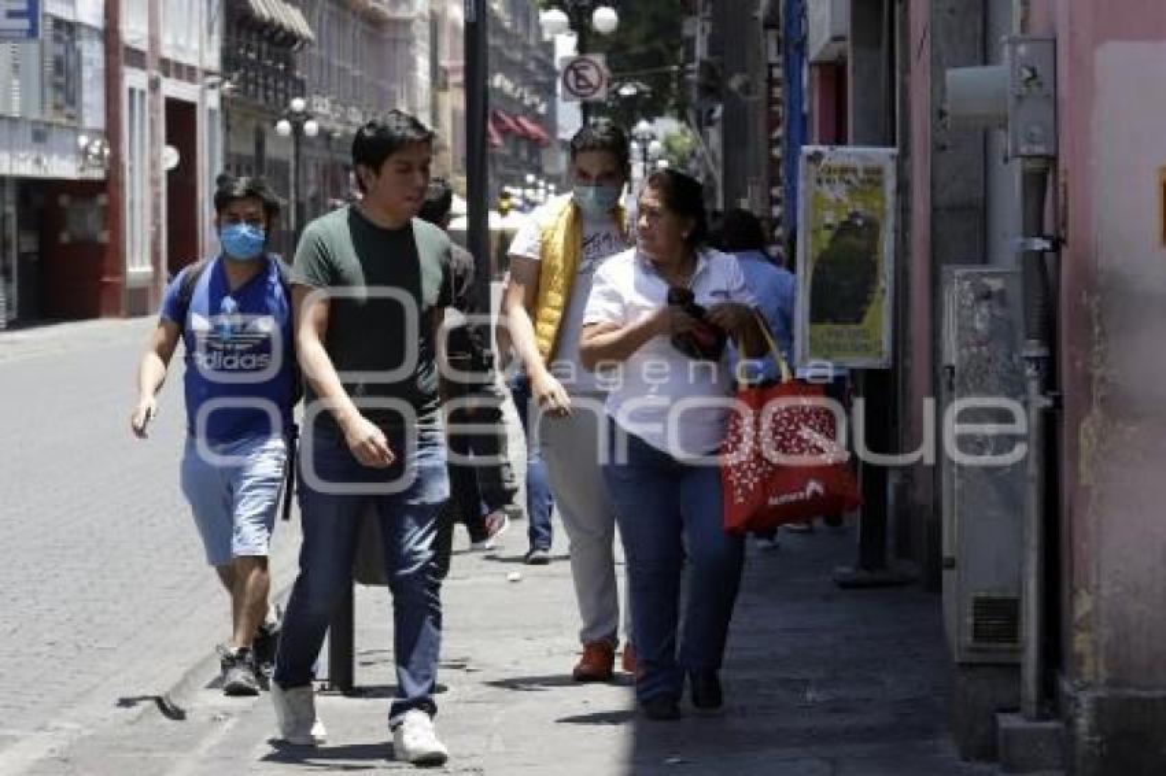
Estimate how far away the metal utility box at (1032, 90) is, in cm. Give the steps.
Edges: (1031, 36), (1031, 158)
Physical size ≈ 32.0 cm
Size in the image = 158 − 36 = 122 px
Focal length ≈ 2740 px
Depth = focal length × physical size / size in the image = 2740 × 32.0 / 122 = 718.7 cm
